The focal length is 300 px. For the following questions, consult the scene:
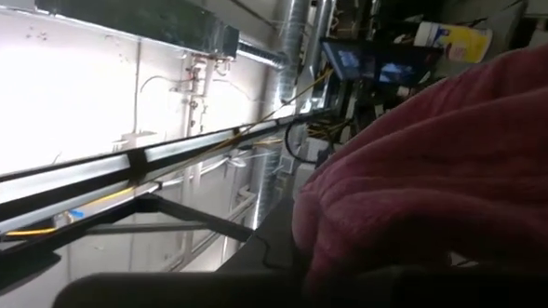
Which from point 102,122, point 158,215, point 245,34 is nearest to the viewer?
point 158,215

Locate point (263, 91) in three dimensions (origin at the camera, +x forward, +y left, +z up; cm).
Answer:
(477.3, 16.3, 98.0)

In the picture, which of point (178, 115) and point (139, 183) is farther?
point (178, 115)

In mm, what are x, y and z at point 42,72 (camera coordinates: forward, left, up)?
(1840, 1442, 510)

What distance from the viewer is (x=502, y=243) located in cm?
6.8

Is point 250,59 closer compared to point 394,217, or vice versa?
point 394,217

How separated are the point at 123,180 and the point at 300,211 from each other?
1.606 meters

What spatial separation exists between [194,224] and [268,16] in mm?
4244

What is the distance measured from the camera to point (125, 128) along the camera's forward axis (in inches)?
99.73

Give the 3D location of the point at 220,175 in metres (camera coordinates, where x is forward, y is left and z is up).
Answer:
(4.288, 0.770, -0.306)

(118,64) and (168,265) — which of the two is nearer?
(118,64)

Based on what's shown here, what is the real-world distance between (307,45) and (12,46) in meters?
4.250

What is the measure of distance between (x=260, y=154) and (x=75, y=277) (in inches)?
123.00

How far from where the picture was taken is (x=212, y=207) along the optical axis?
4.277 metres

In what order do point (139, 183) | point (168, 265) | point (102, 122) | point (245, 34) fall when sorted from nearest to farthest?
point (139, 183) < point (102, 122) < point (168, 265) < point (245, 34)

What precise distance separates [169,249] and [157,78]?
196.9cm

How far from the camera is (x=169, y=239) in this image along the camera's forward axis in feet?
11.337

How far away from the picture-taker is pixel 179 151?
1.895 metres

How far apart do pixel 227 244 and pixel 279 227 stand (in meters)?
4.780

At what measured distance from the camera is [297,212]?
9.0 cm

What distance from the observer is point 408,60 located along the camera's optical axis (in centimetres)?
106.1

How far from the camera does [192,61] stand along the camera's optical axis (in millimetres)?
3027

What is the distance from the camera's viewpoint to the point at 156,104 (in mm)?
2778
